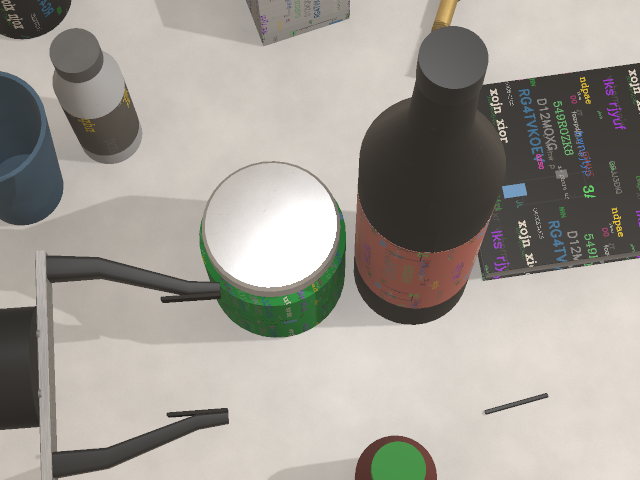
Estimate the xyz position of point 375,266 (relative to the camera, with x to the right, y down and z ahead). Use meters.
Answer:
(0.032, 0.015, 0.700)

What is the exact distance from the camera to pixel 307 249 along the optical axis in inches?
27.30

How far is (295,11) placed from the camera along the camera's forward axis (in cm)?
81.9

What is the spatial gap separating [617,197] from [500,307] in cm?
10.7

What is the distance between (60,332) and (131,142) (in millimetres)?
136

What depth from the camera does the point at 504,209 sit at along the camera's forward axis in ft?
2.589

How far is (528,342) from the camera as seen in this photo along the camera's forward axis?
77.8 cm

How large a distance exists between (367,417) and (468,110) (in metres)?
0.288

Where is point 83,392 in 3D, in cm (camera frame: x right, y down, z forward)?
(-15.2, 9.8, 77.1)

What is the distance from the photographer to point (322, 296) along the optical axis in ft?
2.383

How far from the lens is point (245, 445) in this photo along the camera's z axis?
2.488 feet

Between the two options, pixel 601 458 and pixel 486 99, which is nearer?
pixel 601 458

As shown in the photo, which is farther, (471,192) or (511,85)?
(511,85)

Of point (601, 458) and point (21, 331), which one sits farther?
point (601, 458)

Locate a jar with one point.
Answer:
(274,248)

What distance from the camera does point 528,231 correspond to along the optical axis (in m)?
0.784

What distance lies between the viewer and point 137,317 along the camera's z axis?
0.786 meters

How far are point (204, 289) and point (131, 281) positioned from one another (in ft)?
0.139
